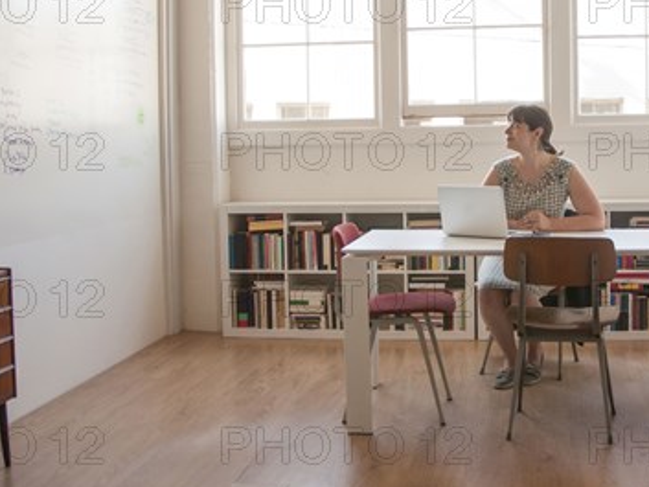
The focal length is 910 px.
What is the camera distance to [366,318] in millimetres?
3980

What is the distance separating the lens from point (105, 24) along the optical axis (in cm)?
522

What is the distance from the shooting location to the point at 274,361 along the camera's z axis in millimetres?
5406

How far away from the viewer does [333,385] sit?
4.84m

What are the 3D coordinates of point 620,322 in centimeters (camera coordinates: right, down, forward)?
(187, 50, 563)

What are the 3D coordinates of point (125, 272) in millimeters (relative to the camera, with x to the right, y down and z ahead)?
(-1173, 171, 5523)

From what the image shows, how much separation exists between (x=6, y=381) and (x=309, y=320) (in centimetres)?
255

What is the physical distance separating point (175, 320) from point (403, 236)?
2347 millimetres

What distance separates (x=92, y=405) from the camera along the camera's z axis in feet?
15.1

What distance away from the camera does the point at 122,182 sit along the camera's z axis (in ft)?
17.9

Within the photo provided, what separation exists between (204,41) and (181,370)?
7.35 feet

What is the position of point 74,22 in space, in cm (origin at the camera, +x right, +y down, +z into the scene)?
(-132, -117, 488)

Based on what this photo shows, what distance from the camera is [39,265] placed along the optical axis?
4.56 metres

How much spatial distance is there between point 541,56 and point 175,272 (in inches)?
112

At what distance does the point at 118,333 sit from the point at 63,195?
40.3 inches

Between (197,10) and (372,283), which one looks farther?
(197,10)

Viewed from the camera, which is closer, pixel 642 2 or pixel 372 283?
pixel 372 283

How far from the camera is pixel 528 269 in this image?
12.0 feet

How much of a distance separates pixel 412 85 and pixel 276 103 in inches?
37.9

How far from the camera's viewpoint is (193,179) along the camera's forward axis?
6195 mm

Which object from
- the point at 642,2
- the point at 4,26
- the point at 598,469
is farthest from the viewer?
the point at 642,2

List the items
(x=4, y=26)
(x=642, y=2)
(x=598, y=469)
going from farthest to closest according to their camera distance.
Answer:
(x=642, y=2) → (x=4, y=26) → (x=598, y=469)

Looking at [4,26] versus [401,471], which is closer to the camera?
[401,471]
